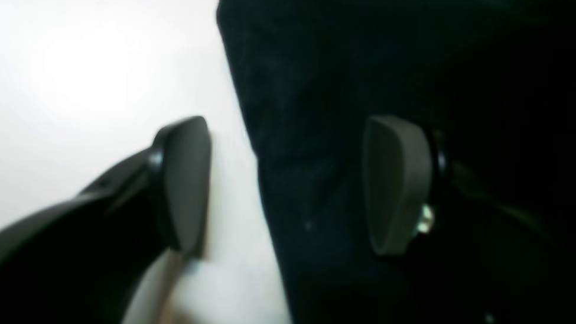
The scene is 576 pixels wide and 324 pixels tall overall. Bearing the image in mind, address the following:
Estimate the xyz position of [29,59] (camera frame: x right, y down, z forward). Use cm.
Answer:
(-8.5, -3.4, 10.4)

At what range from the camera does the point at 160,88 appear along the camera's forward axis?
113mm

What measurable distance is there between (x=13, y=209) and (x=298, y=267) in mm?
92

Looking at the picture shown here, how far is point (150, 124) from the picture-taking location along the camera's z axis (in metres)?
0.11

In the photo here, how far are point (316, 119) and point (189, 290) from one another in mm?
74

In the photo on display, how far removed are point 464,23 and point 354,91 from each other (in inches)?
2.07

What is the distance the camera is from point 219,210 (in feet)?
0.38

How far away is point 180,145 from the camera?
0.08 metres

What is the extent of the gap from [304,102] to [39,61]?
8.9 cm

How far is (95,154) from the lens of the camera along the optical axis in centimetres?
10.8

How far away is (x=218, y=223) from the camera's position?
0.12m

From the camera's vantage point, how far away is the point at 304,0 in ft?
0.38

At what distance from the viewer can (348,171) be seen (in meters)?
0.11

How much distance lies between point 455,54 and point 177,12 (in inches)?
4.13

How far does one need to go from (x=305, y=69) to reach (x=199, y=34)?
41mm

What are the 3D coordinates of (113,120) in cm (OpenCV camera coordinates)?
(-6.0, -1.4, 10.9)

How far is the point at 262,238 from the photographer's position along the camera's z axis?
0.385 ft

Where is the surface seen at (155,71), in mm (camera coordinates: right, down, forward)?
(-47, -32, 113)
